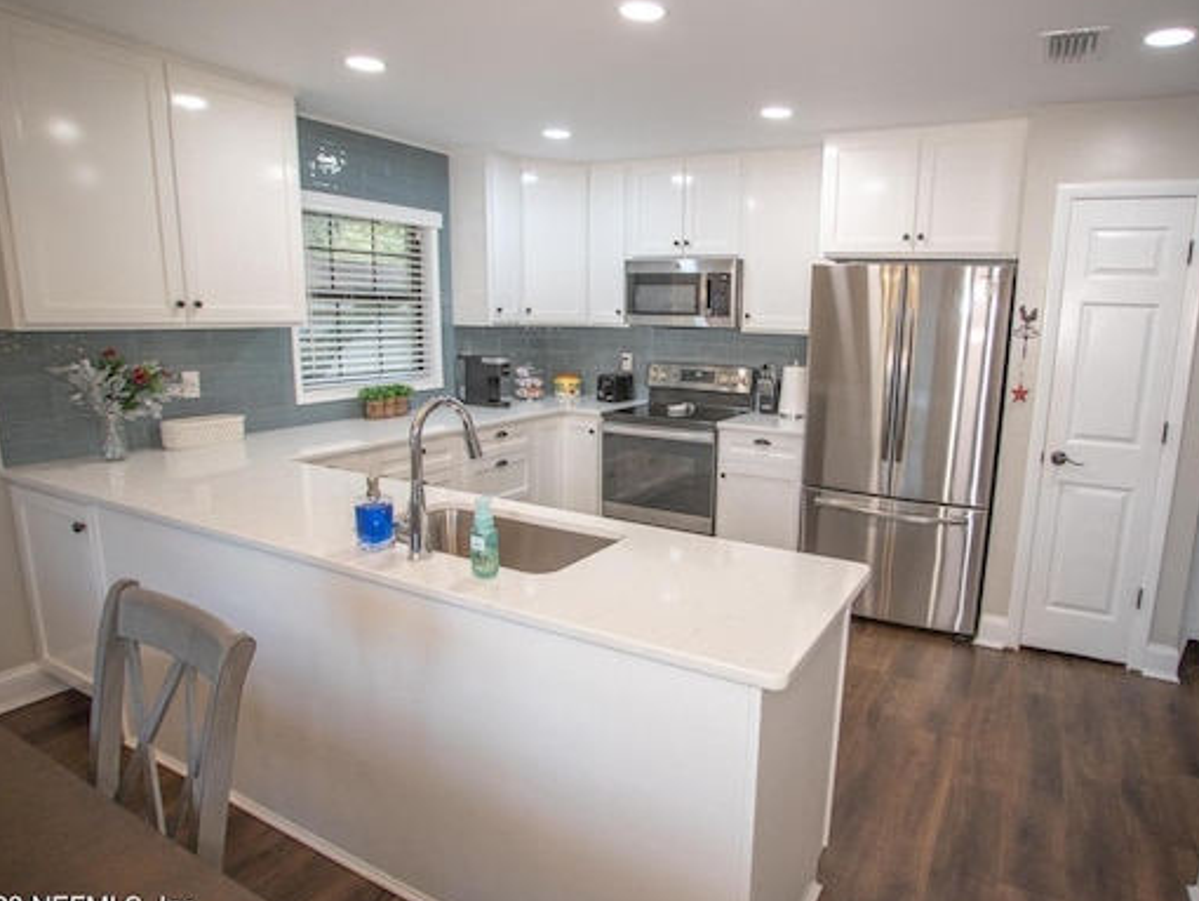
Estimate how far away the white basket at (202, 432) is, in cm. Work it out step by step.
Edge pixels: (160, 436), (245, 428)
Actual size ~ 35.4 cm
Size in pixels = sqrt((245 - 160)**2 + (436 - 428)**2) = 85 px
Focal length ~ 710 px
Distance = focal length * actual size / size in pixels = 710 * 35.4 / 85 = 295.7 cm
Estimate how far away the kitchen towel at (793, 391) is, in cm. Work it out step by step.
Edge pixels: (796, 363), (793, 418)
Actual size ~ 32.3 cm
Size in pixels = sqrt((796 - 793)**2 + (418 - 363)**2) = 55 px
Distance = focal length * actual size / size in pixels = 710 * 32.3 / 55 = 417.0 cm
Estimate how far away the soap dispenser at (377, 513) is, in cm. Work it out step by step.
Edge pixels: (370, 475), (378, 550)
Actual size ~ 18.6 cm
Size in pixels = sqrt((378 - 370)**2 + (550 - 475)**2) = 75 px
Distance = focal length * actual size / size in pixels = 710 * 18.6 / 75 = 176.1 cm
